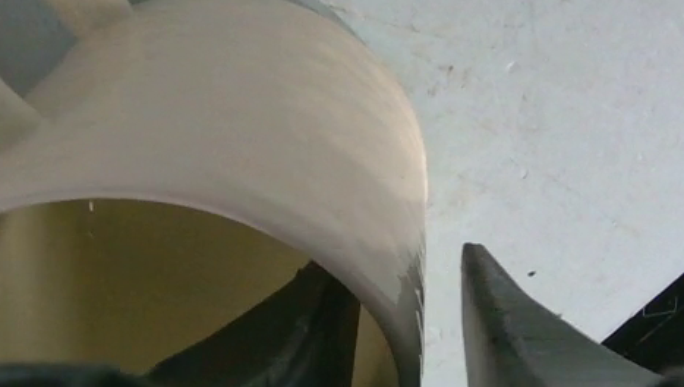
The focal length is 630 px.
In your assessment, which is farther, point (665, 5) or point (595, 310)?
point (595, 310)

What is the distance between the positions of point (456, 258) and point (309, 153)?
102mm

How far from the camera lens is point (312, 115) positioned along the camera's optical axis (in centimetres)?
11.7

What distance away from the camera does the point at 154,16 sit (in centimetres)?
13.7

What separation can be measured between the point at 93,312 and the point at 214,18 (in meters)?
0.081

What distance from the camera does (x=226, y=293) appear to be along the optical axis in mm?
186

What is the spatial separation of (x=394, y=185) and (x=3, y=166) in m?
0.066

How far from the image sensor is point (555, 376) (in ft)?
0.228

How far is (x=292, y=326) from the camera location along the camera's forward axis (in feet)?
0.306

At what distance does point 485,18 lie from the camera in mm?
157

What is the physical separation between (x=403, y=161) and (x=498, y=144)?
4.8 cm

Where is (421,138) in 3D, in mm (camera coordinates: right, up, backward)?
(22, 15, -175)

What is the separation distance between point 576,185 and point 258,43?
105mm

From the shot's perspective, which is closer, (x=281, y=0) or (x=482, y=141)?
(x=281, y=0)

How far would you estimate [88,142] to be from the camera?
0.314 ft

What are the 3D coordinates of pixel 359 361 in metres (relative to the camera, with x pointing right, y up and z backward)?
(0.004, -0.034, -0.127)

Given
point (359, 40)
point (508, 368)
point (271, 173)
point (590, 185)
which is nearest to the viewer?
point (508, 368)

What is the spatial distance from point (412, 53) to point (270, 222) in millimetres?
86

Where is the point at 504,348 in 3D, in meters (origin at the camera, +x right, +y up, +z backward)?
(0.022, -0.021, -0.083)

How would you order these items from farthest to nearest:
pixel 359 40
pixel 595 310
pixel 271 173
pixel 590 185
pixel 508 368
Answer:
pixel 595 310
pixel 590 185
pixel 359 40
pixel 271 173
pixel 508 368

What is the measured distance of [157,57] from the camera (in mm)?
118

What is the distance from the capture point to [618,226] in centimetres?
18.8
